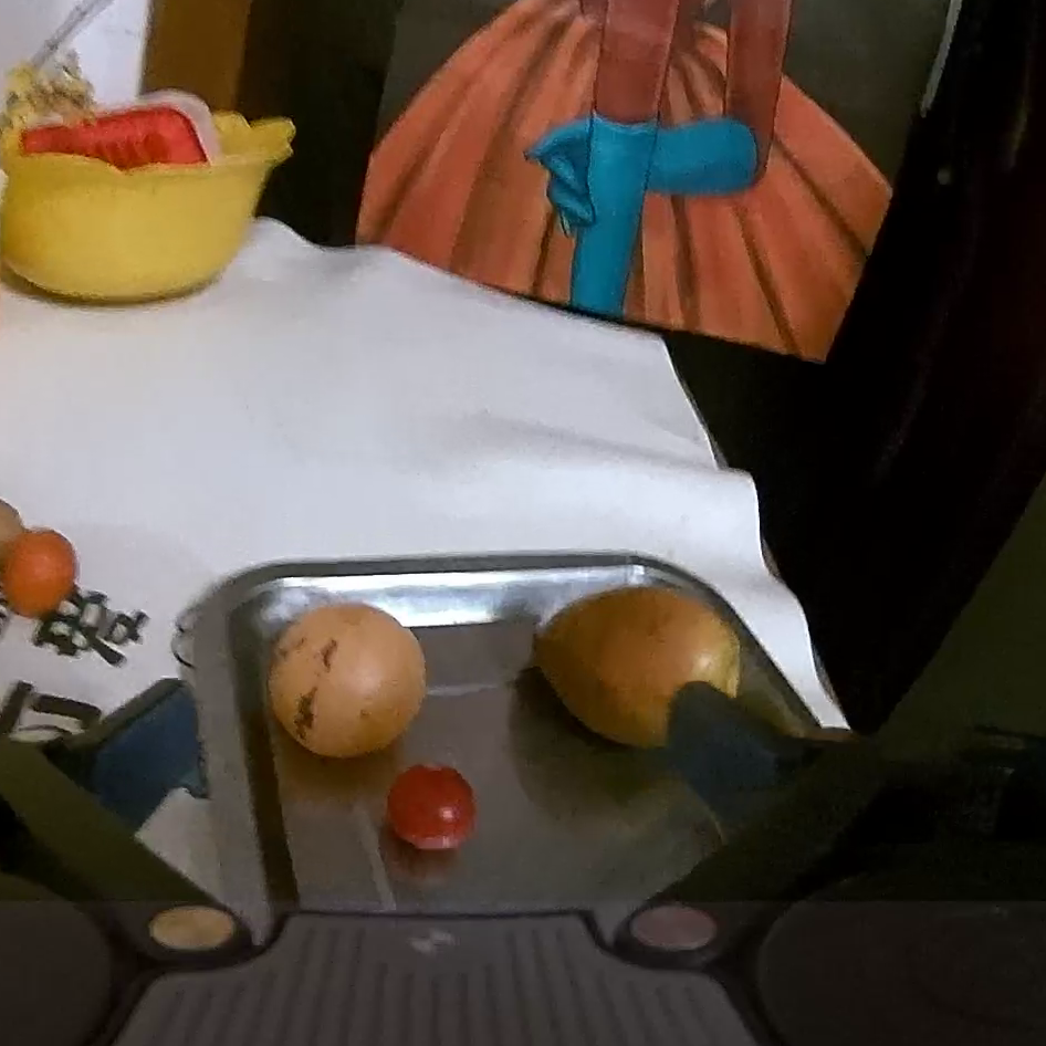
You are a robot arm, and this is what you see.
**If someone blew on the metal tray @ (759, 677) from the side facing the middle of the photo, which way would it drift in the image, left or right?
A) left
B) right**
B)

**Sorting detections by x ascending, would the metal tray @ (759, 677) come after or before an object sitting exactly at the image centre?
A) before
B) after**
B)

